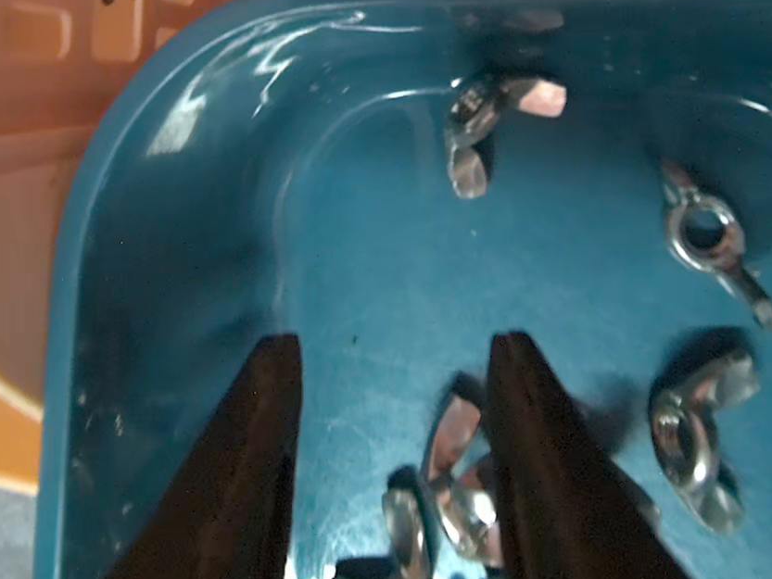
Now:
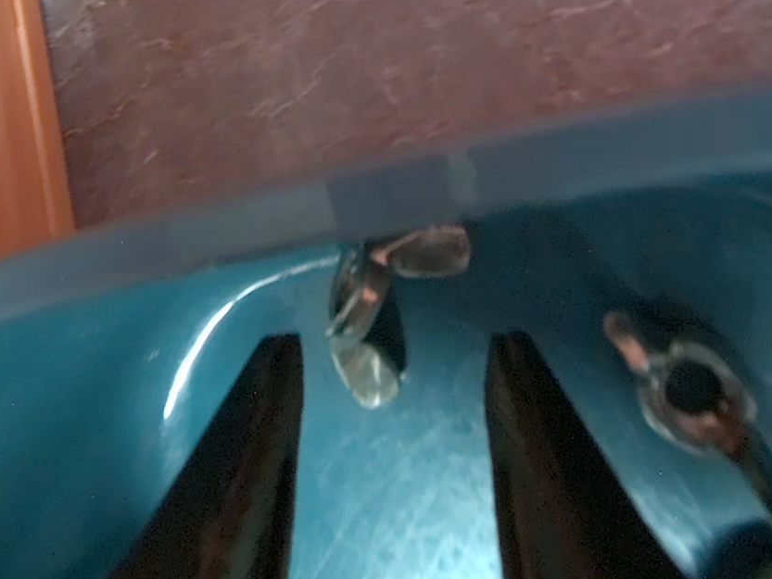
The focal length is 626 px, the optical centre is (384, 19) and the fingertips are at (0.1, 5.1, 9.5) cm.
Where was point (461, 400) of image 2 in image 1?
[528, 208]
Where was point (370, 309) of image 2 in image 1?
[486, 123]
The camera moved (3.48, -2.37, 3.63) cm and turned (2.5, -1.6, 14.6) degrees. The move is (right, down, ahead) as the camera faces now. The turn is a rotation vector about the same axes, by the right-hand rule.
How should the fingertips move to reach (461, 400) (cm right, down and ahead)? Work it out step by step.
Match in image 1: (528, 208)
Lens distortion: small
With the camera's turn undone = (528, 208) rotated by (-2.5, 1.6, -14.6) degrees = (596, 194)
Shift in y = 194 - 400 = -206 px
Pixels from centre = 194 - 19 = 175 px
Depth = (focal length * move down - pixels from centre * move ahead) / shift = (626 * (-2.37) - 175 * 3.63) / (-206) = (-1483.62 - 635.25) / (-206) = -2118.87 / (-206) = 10.3 cm
Right of the camera: about 1.3 cm
Down from the camera: about 5.9 cm
From the fingertips = (right, down, depth) - fingertips = (1.3, 5.9, 10.3) - (0.1, 5.1, 9.5) = (1.2, 0.8, 0.8) cm
Would the fingertips close on that exact spot? maybe
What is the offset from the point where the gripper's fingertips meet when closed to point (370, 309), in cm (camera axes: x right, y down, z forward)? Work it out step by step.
Match in image 1: (486, 123)
Lens distortion: small
With the camera's turn undone = (486, 123) rotated by (-2.5, 1.6, -14.6) degrees = (531, 120)
Shift in y = 120 - 309 = -189 px
Pixels from centre = 120 - 19 = 101 px
Depth = (focal length * move down - pixels from centre * move ahead) / shift = (626 * (-2.37) - 101 * 3.63) / (-189) = (-1483.62 - 366.63) / (-189) = -1850.25 / (-189) = 9.8 cm
Right of the camera: about -0.2 cm
Down from the camera: about 4.2 cm
From the fingertips = (right, down, depth) - fingertips = (-0.2, 4.2, 9.8) - (0.1, 5.1, 9.5) = (-0.3, -0.9, 0.3) cm
Would the fingertips close on that exact spot? maybe
